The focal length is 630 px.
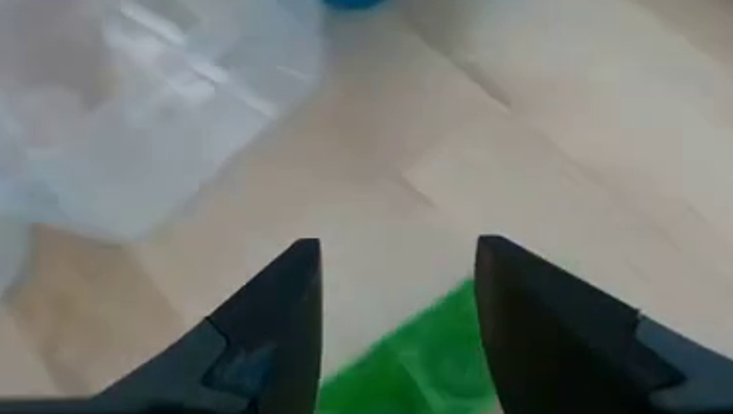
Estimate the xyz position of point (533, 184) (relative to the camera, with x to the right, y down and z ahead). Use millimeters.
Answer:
(60, -8, 230)

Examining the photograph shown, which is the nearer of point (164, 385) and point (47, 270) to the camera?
point (164, 385)

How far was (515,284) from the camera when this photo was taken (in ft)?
0.289

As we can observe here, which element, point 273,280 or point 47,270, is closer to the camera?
point 273,280

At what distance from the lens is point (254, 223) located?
0.235 m

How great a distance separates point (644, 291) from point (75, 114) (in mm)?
230

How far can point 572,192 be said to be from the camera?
0.747 ft

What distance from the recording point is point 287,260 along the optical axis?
9.4cm

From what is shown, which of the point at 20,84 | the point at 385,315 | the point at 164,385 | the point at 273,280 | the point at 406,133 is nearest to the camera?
the point at 164,385

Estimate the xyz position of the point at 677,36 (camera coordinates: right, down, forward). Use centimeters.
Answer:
(11.9, -6.6, 24.3)

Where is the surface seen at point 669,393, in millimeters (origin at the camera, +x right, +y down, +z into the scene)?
(28, 17, 60)

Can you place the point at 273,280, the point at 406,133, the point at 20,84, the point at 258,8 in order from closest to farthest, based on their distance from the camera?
1. the point at 273,280
2. the point at 258,8
3. the point at 406,133
4. the point at 20,84

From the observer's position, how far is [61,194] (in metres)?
0.180

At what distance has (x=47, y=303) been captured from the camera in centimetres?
23.3

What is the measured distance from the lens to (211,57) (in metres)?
0.179

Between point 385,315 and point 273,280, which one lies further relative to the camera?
point 385,315

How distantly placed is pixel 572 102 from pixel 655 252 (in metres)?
0.062

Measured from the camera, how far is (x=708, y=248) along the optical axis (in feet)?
0.712

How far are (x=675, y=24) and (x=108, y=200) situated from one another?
0.219 meters

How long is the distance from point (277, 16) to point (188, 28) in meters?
0.093

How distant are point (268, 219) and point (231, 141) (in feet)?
0.105

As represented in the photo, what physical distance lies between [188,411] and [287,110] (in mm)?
216

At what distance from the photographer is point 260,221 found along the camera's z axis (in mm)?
235
